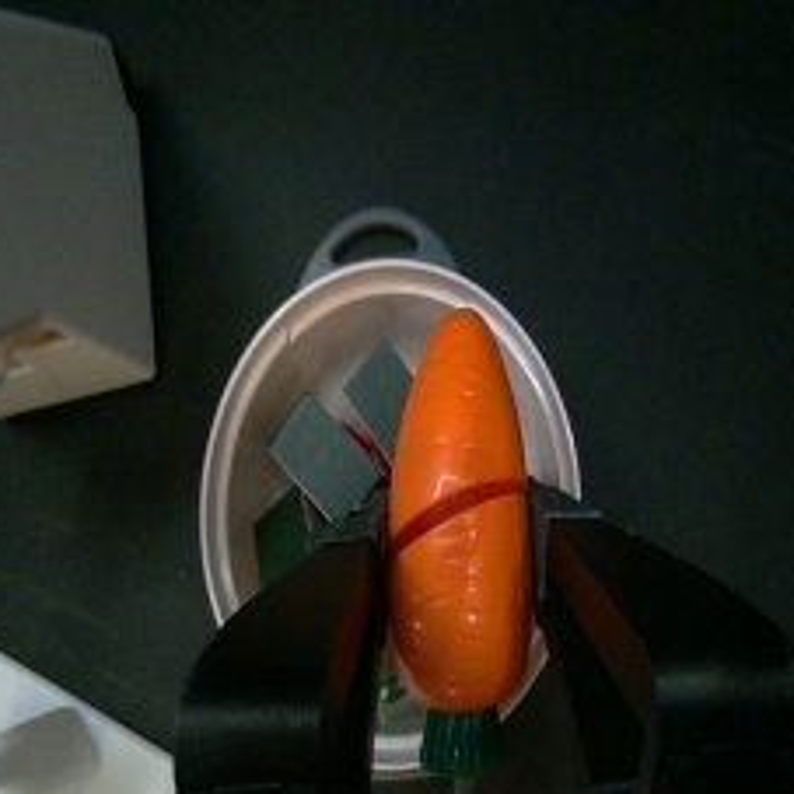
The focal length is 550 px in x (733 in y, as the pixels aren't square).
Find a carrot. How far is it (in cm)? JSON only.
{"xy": [459, 515], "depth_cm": 11.4}
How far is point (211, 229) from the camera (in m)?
0.221
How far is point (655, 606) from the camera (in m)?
0.083
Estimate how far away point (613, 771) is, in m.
0.102
